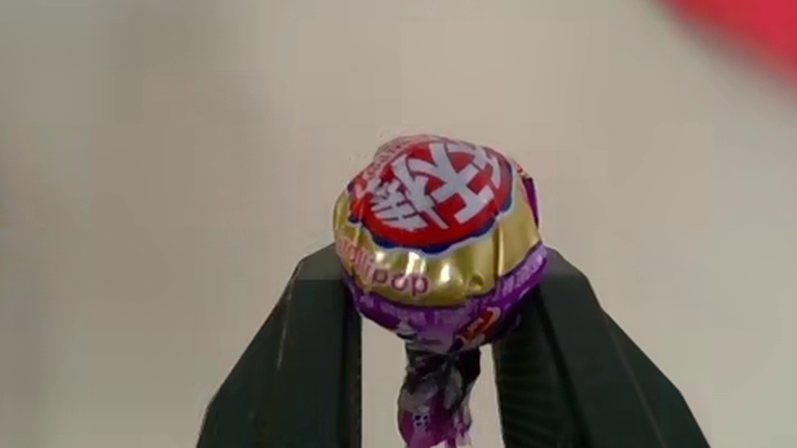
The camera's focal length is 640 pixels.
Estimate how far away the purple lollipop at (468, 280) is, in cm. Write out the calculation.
Real size ~ 2.3 cm
Edges: (363, 316), (547, 255)
Size in the image = sqrt((547 - 363)**2 + (316 - 255)**2) = 194 px
Distance = focal length * real size / size in the image = 640 * 2.3 / 194 = 7.6 cm
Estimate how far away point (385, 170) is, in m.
0.079
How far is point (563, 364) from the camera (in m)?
0.066
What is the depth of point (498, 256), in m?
0.072
